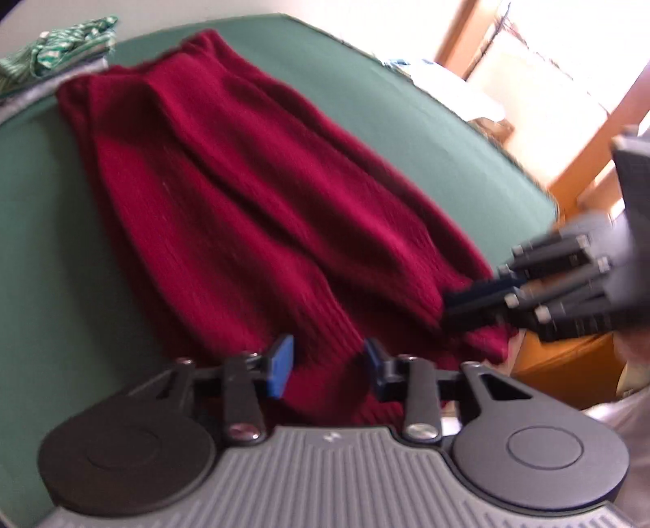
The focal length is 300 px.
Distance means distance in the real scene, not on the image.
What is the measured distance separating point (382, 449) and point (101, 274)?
8.86 inches

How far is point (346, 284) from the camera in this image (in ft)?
0.628

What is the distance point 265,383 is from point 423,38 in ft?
4.669

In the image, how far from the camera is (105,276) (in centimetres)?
17.7

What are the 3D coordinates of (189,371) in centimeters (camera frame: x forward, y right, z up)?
(8.6, -4.7, -3.2)

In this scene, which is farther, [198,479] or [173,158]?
[173,158]

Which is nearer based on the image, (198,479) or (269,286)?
(198,479)

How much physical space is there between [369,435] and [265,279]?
0.392 ft

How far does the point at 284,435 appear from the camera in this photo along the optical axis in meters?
0.060

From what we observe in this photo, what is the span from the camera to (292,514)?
0.127ft

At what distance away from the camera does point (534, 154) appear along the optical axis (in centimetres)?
179.2

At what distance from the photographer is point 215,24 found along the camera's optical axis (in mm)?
517

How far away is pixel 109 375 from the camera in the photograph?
5.87 inches

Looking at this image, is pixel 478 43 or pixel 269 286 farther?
pixel 478 43

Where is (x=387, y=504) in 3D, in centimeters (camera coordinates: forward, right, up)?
(4.1, 0.9, -4.0)

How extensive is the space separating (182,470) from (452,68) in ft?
5.621

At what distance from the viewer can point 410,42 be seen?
96.9 centimetres
